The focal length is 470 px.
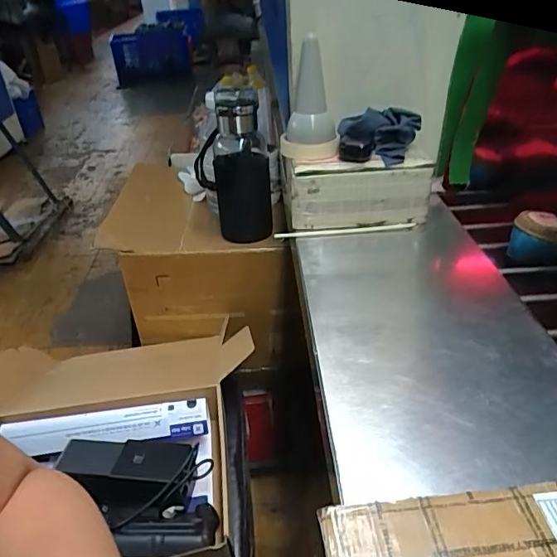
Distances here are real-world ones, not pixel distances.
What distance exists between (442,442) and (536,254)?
1.237ft

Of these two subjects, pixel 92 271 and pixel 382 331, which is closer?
pixel 382 331

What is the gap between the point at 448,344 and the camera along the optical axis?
46.4 centimetres

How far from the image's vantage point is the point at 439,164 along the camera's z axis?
0.762 m

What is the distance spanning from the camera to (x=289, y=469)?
1.186 meters

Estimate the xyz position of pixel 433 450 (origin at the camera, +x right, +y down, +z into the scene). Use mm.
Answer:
(121, 134, 368)

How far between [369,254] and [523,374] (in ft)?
1.002

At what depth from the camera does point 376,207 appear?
26.02 inches

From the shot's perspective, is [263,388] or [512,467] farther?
[263,388]

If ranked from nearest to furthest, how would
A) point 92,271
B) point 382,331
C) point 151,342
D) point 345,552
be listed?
point 345,552 → point 382,331 → point 151,342 → point 92,271

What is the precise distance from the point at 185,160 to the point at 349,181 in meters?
0.525

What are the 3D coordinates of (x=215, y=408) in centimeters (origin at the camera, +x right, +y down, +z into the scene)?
(-8.7, 17.7, 64.5)

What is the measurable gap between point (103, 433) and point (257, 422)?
575 millimetres

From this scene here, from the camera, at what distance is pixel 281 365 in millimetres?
993

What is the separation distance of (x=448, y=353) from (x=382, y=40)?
483 mm

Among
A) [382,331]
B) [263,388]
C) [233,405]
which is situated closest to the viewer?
[382,331]

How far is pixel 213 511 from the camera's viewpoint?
1.755 ft

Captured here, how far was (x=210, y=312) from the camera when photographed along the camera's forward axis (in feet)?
2.873

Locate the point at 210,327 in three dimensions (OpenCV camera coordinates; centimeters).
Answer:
(-13.0, 9.4, 89.7)

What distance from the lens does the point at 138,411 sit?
60.3 cm

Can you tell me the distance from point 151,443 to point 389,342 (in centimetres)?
31.7

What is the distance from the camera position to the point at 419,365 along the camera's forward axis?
44.2cm

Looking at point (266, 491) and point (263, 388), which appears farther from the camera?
point (266, 491)
